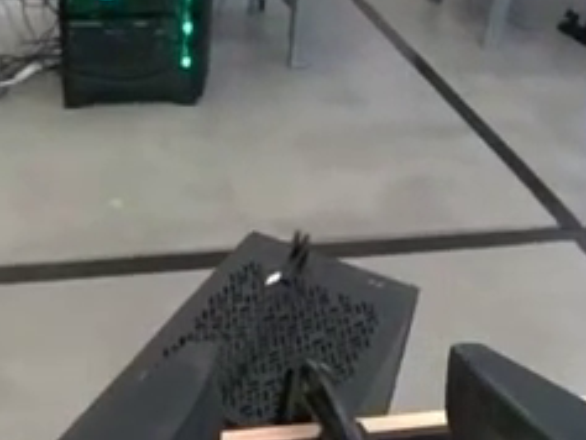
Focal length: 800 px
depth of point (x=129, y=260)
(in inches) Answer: 75.0 in
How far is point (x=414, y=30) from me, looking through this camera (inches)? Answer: 133.3 in
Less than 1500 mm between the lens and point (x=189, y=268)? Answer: no
